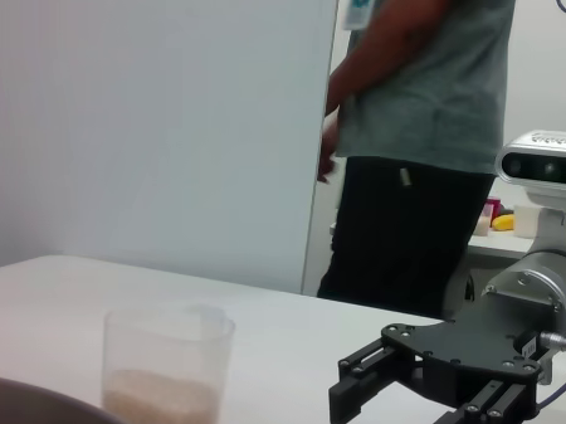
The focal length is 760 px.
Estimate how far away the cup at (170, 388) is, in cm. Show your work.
Physical size ≈ 6.0 cm
Opposite edges: (101, 377), (222, 397)
Size in pixels = √((222 − 101)² + (397 − 377)²) = 123 px
Distance = focal length × physical size ÷ size in pixels = 760 × 6.0 ÷ 123 = 37.1 cm
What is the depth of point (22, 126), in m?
0.866
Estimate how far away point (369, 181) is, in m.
1.038
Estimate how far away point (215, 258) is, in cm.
85.7
